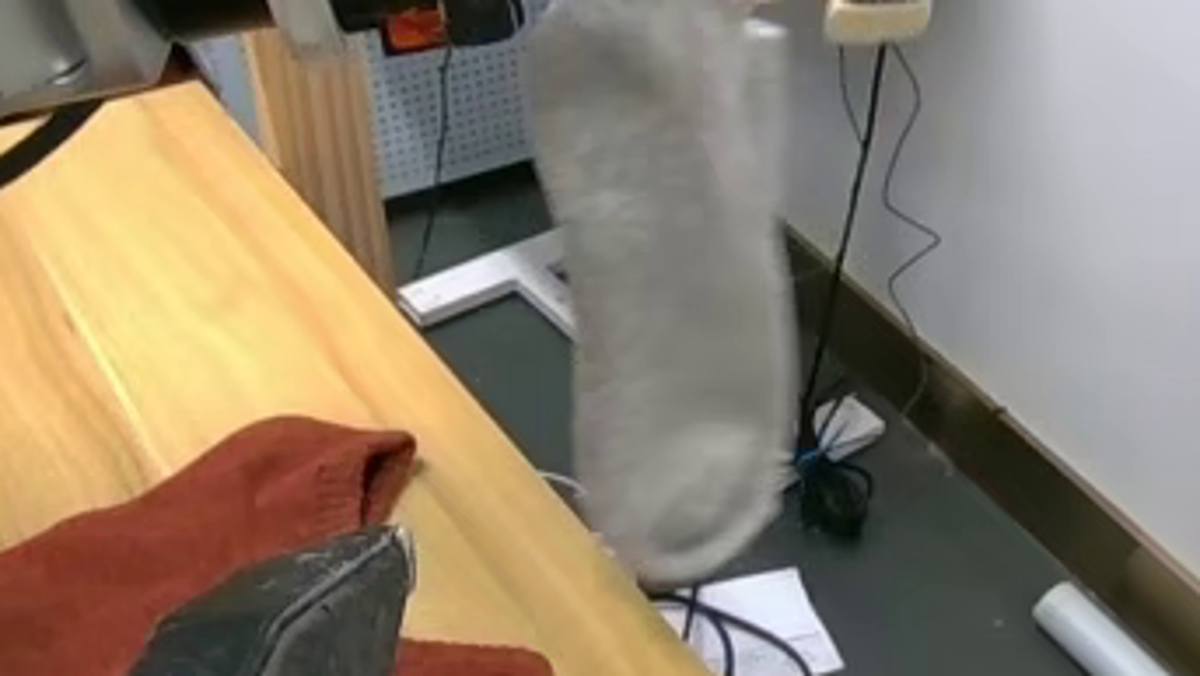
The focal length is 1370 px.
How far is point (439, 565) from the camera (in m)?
0.40
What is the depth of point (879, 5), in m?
0.27
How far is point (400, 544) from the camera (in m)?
0.10
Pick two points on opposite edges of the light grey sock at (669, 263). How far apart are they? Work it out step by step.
Physical size: about 5.2 cm
Edge pixels: (569, 266), (783, 261)
Size in the image = sqrt((783 - 569)^2 + (266 - 261)^2) = 214 px
